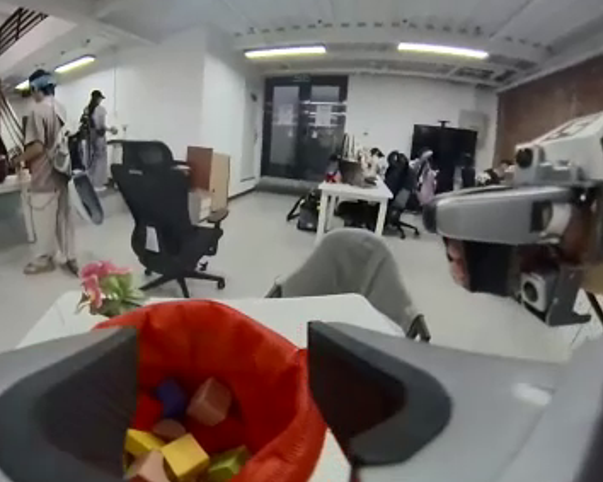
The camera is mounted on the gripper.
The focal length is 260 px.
how far away is pixel (145, 131) from pixel (252, 332)
I need it in metres. Roughly is fine.

4.2 m

Distance between pixel (271, 271) and the small pink flower near (109, 286) please
I need it in metres. Roughly is fine.

2.1 m

quick q: pixel (252, 332) farther from cam than the small pink flower near (109, 286)?

No

Distance from camera to pixel (97, 281): does it exceed 0.61 m?

No

